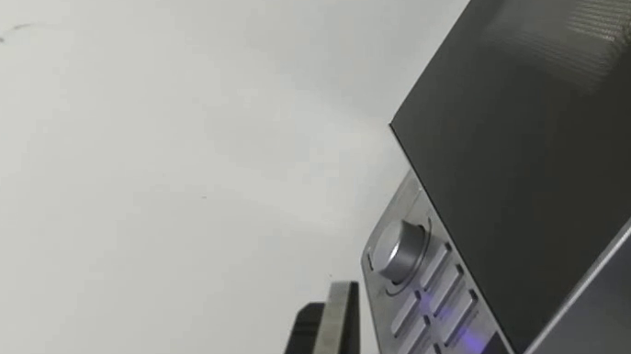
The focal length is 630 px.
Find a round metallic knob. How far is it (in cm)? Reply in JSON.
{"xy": [398, 248], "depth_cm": 30.9}
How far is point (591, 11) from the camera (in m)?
0.223
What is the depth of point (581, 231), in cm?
16.3
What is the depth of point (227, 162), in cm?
37.8
